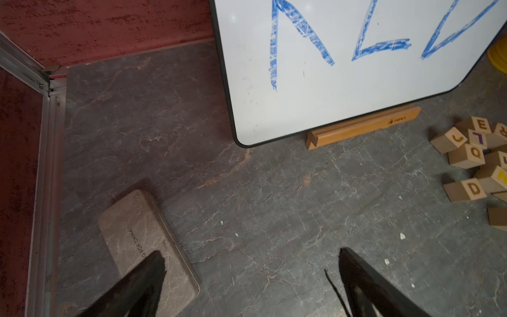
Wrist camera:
- I need the approach-axis distance from the fingertips to the flat grey case near 148,241.
Options: 10.0 cm | 6.3 cm
- 10.0 cm
- How far left or right should I steer the arm to line up with the flat grey case near 148,241?
Options: right 13.6 cm | left 13.6 cm
- left 13.6 cm
